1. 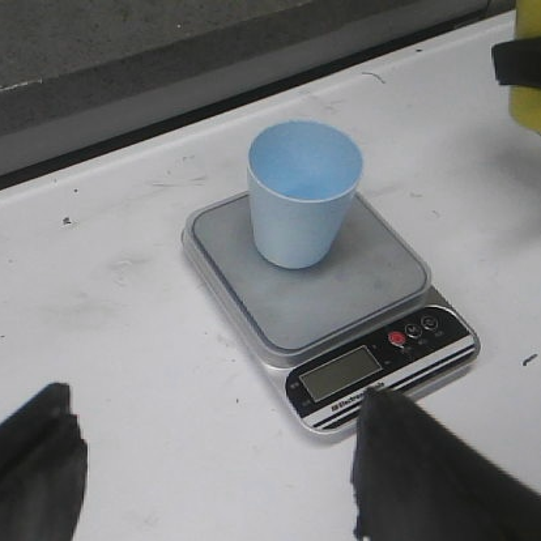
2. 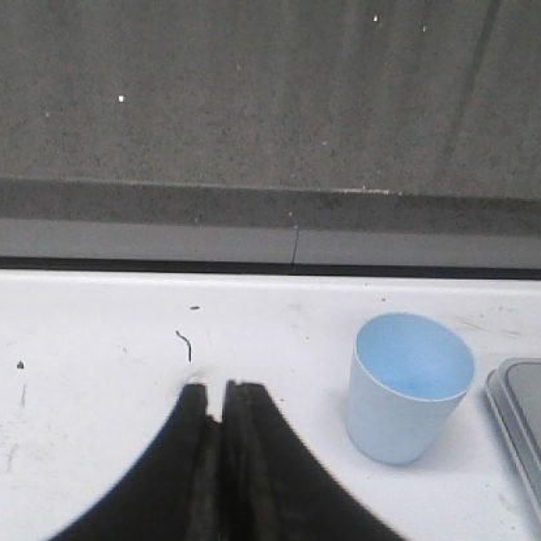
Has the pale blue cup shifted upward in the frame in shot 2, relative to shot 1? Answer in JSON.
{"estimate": "no"}

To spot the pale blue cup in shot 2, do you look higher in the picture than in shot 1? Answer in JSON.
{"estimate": "no"}

